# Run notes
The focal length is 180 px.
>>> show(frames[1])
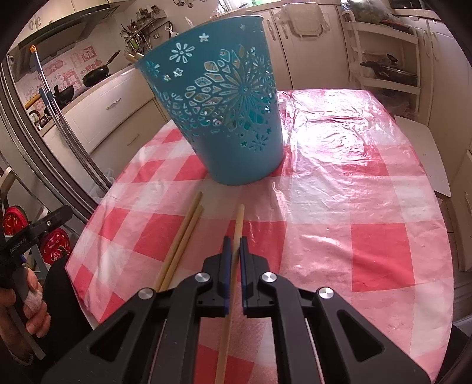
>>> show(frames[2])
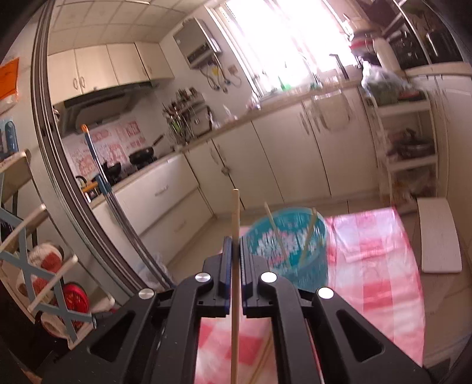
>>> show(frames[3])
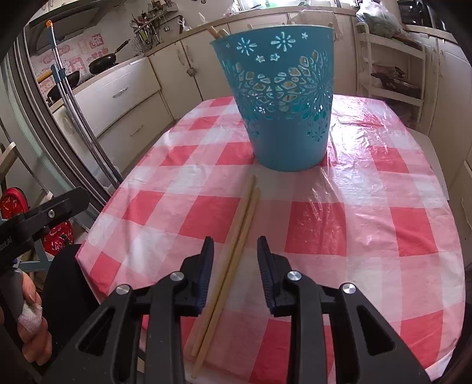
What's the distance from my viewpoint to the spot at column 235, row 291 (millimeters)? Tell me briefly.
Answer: Approximately 131 millimetres.
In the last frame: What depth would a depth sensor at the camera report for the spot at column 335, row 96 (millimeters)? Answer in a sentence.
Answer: The depth is 330 millimetres.
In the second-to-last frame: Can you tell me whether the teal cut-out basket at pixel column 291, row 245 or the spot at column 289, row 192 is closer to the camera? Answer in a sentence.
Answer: The teal cut-out basket at pixel column 291, row 245 is closest.
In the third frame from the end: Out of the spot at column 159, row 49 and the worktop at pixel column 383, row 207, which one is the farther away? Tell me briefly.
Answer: Farther: the worktop at pixel column 383, row 207
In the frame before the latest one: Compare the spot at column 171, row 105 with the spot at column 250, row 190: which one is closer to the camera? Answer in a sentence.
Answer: It's the spot at column 250, row 190.
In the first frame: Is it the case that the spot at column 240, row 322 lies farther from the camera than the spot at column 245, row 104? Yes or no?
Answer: no
